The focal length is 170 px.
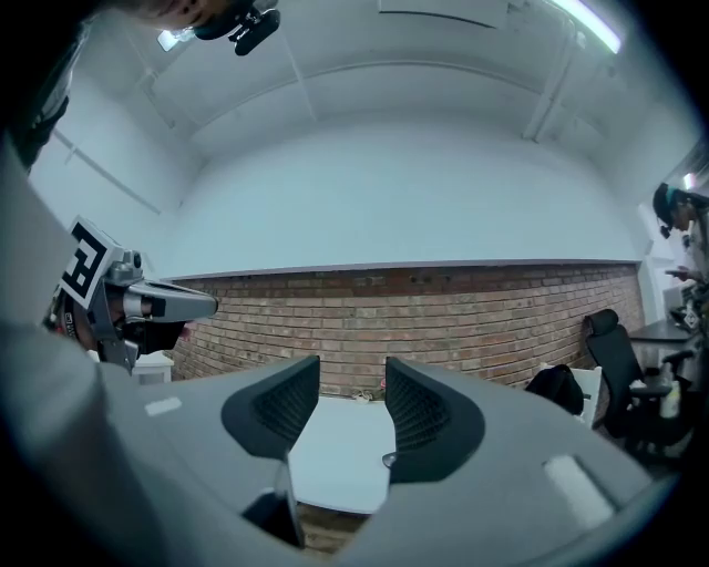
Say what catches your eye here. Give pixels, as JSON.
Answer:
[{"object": "mouse", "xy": [388, 456]}]

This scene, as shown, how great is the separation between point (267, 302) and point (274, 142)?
4.944 ft

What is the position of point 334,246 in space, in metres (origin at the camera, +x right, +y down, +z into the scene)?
(-0.110, -0.169, 0.847)

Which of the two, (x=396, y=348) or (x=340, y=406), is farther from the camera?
(x=396, y=348)

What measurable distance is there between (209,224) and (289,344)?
120.3 centimetres

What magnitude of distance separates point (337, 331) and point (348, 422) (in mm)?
438

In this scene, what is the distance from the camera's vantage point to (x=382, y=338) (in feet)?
2.689

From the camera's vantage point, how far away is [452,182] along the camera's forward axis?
0.857m

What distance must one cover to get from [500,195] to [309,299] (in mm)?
1341

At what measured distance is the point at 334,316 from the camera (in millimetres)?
891

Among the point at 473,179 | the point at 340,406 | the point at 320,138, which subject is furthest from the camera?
the point at 320,138

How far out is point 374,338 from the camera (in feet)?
2.707

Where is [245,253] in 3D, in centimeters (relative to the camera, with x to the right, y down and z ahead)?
(-69.4, -16.6, 94.1)

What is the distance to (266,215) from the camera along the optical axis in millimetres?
988

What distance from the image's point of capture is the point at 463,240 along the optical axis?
2.466ft

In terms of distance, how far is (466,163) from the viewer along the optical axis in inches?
34.84

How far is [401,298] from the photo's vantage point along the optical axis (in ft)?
2.828

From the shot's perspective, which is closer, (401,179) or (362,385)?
(362,385)
